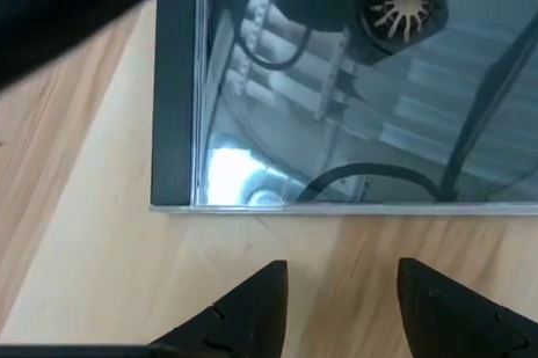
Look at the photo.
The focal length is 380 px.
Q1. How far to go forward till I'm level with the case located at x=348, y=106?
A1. 30 mm

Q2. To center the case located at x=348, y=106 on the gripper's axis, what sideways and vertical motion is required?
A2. right by 2 mm, up by 46 mm

